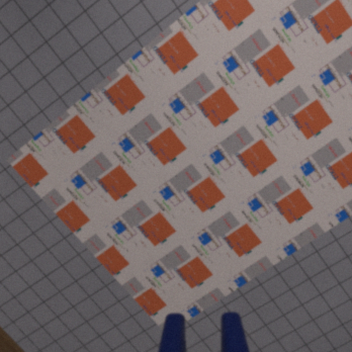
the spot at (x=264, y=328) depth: 0.439 m
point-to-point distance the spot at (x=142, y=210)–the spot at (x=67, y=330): 0.141 m
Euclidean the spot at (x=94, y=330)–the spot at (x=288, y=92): 0.274 m
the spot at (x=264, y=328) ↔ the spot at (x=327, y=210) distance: 0.125 m
